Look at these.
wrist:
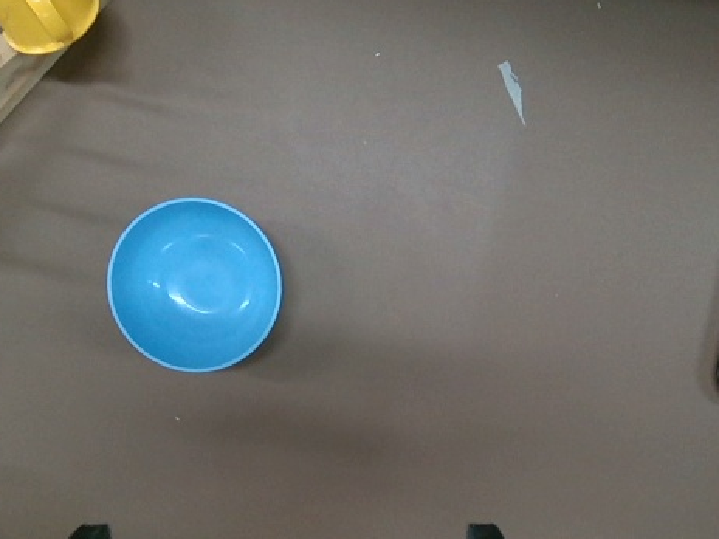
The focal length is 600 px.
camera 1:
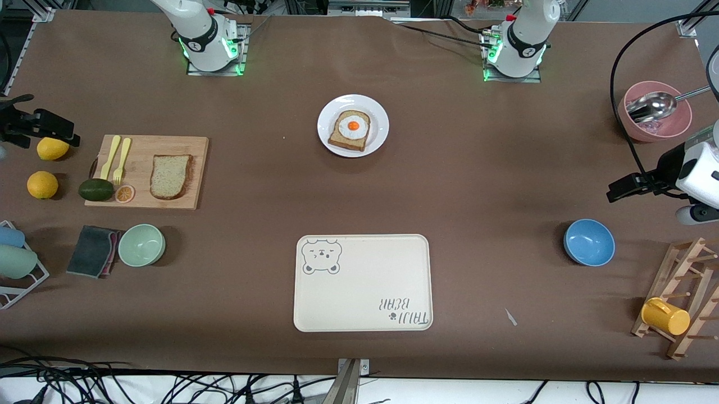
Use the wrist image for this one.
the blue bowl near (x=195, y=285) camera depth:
50.3 cm.
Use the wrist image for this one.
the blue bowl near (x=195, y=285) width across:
13.7 cm.
